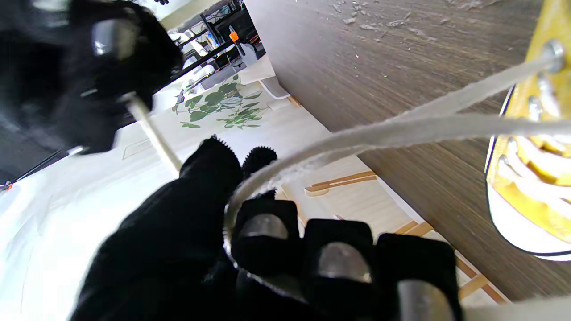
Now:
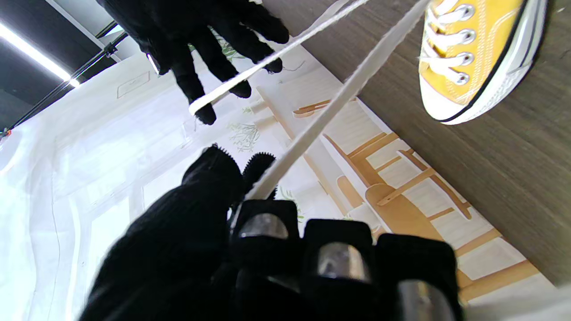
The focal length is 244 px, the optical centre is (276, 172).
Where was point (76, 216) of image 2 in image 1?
[48, 295]
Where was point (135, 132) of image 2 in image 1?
[132, 198]
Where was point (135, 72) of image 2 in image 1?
[145, 134]
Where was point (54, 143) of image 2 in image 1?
[49, 202]
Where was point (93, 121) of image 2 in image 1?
[92, 181]
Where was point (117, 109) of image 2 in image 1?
[119, 170]
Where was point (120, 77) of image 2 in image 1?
[129, 138]
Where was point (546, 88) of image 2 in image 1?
out of view
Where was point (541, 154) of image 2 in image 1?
out of view
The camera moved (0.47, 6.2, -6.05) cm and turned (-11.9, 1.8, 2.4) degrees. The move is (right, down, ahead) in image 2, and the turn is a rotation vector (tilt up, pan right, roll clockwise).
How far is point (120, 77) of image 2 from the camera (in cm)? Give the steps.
Match in image 1: (129, 138)
Lens distortion: small
With the camera's turn undone = (129, 138) rotated by (11.9, -1.8, -2.4) degrees = (108, 90)
Shift in y = 90 - 77 = 13 px
Pixels from centre = 90 - 172 = -82 px
Depth = (focal length · move down - pixels from centre · move ahead) / shift = (244 · 6.2 - (-82) · (-6.05)) / 13 = (1512.8 - 496.1) / 13 = 1016.7 / 13 = 78.2 cm
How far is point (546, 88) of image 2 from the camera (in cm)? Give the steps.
Match in image 1: out of view, so can't triangulate
Depth ≈ 17.2 cm
